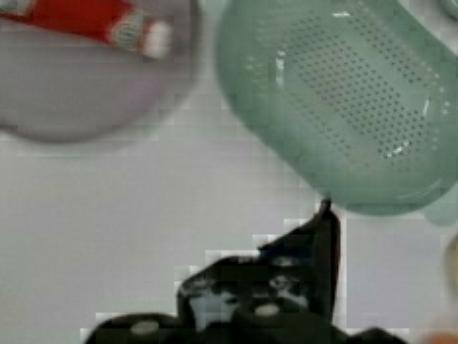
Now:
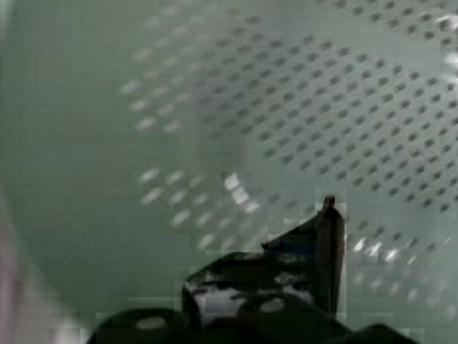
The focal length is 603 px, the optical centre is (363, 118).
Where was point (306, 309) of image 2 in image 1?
on the gripper
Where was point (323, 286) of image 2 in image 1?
on the gripper
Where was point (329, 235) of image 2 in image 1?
on the gripper
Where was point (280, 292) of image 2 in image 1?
on the gripper
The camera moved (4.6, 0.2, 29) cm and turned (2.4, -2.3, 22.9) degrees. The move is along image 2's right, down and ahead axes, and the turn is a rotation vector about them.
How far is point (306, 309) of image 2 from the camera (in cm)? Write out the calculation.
Same point in image 1: it moves with the camera, so can't triangulate
Depth: about 10.2 cm
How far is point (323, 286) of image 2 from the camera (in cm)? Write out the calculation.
Same point in image 1: it moves with the camera, so can't triangulate
Depth: about 11.6 cm
